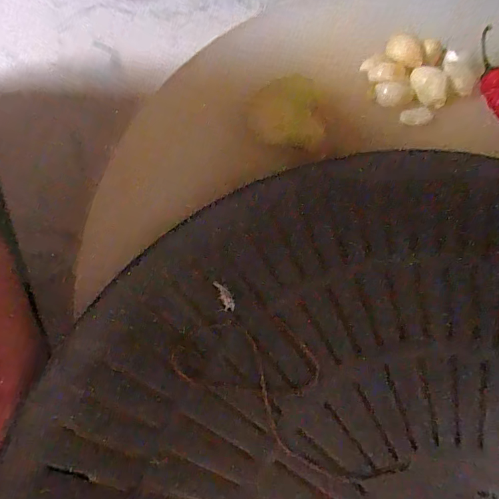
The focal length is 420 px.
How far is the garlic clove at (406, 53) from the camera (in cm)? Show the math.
Endpoints: (384, 50), (422, 50)
Real size ≈ 2.5 cm
Apparent size = 422 − 384 = 38 px
Distance from the camera = focal length × real size ÷ apparent size = 420 × 2.5 ÷ 38 = 27.6 cm
